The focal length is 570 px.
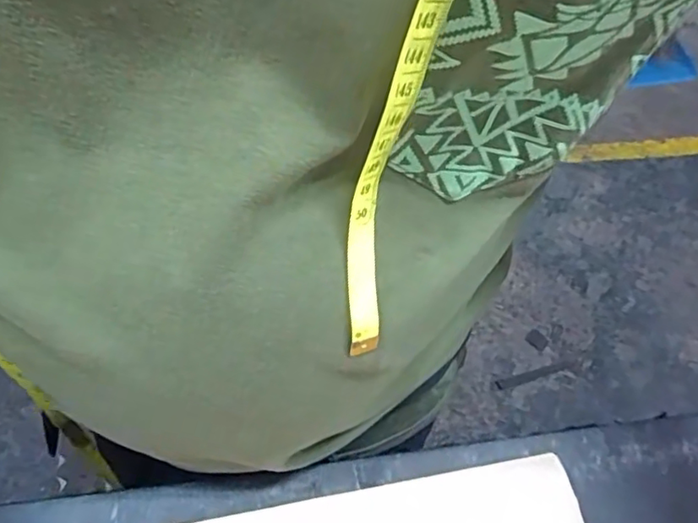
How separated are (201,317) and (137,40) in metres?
0.10

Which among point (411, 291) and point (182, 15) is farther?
point (411, 291)

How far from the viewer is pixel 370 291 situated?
0.23 m

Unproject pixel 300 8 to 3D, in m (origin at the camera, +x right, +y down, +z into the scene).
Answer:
(-0.015, -0.071, 0.171)

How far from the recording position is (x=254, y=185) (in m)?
0.19

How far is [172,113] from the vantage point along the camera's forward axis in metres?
0.19

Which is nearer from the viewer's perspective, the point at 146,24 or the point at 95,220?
the point at 146,24

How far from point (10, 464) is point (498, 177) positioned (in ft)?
4.28

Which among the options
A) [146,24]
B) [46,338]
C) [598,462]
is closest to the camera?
[146,24]

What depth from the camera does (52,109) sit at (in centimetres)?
18.1

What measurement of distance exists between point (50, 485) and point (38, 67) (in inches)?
48.53

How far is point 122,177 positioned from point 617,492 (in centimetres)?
35.9

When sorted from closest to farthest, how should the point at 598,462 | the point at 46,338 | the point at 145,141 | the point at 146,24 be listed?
the point at 146,24 → the point at 145,141 → the point at 46,338 → the point at 598,462

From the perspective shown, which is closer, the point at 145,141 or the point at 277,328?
the point at 145,141

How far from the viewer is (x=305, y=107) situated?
0.19m

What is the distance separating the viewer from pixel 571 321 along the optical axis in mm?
1507

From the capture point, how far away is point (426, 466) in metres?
0.37

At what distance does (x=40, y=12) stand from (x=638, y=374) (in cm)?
152.1

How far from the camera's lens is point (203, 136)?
190 millimetres

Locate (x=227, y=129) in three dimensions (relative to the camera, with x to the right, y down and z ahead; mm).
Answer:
(-41, -42, 189)

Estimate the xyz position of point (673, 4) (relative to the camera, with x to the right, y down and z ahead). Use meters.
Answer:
(0.098, -0.077, 0.194)

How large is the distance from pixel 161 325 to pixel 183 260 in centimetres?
2.9

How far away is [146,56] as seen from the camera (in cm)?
17.6
